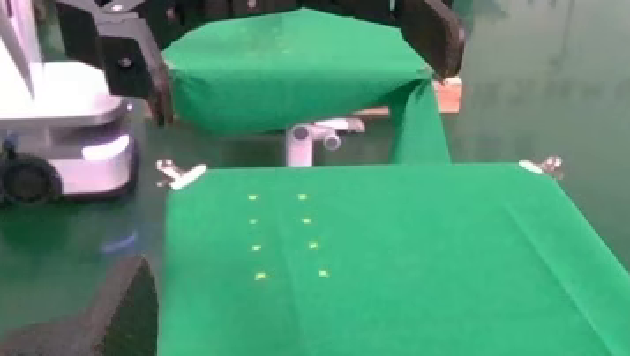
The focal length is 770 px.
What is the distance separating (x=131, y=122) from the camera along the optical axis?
2.501 meters

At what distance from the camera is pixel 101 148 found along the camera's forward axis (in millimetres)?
2074

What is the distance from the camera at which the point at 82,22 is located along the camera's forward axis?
10.47 inches

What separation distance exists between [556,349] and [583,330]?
5.1cm

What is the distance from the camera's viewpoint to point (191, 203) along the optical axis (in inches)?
42.10

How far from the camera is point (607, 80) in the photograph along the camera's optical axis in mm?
2938

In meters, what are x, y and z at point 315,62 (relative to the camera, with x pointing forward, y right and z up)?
(1.574, 0.003, 0.231)

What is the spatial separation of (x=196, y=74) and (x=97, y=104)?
0.660 metres

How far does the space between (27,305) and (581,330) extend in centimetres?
132.9

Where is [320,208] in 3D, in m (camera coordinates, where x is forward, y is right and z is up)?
(1.075, 0.009, -0.044)

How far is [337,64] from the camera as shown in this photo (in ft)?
5.126

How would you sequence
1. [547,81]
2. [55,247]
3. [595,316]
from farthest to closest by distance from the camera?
1. [547,81]
2. [55,247]
3. [595,316]

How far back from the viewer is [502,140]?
2543 mm

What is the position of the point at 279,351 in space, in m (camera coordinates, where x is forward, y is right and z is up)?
(0.805, -0.036, -0.184)

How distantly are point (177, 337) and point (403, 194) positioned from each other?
0.425m

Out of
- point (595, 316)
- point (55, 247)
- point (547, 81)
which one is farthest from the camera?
point (547, 81)

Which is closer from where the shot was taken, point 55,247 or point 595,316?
point 595,316

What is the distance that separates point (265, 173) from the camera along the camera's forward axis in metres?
1.164

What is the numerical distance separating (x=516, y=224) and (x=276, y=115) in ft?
2.223

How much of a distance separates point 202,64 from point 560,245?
33.52 inches

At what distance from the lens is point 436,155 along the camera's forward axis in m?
1.539

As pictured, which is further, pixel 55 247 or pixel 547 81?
pixel 547 81

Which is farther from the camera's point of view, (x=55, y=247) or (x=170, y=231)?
(x=55, y=247)
